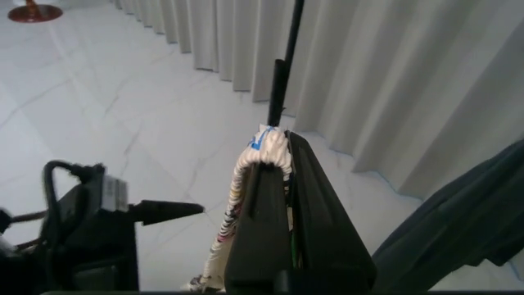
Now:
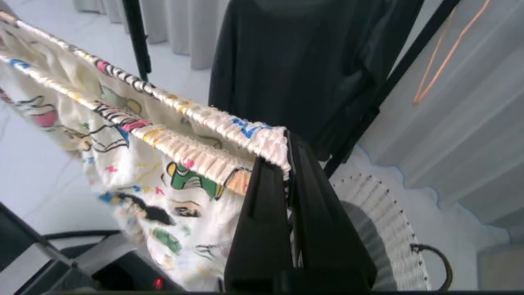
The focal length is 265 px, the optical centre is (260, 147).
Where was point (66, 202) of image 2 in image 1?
[162, 262]
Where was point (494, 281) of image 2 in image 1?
out of view
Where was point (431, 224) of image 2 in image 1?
out of view
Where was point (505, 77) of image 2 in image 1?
out of view
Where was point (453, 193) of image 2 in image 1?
out of view
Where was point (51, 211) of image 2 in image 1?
[146, 269]
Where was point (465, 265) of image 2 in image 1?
out of view
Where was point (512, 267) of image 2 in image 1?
out of view
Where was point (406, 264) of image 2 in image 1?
out of view
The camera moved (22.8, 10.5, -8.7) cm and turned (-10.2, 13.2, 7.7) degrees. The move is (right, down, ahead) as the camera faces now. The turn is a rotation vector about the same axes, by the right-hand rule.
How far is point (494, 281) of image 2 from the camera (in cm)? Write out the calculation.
Match in image 1: out of view, so can't triangulate
Depth ≈ 112.3 cm
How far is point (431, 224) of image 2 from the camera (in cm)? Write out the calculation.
Match in image 1: out of view, so can't triangulate
Depth ≈ 133.0 cm
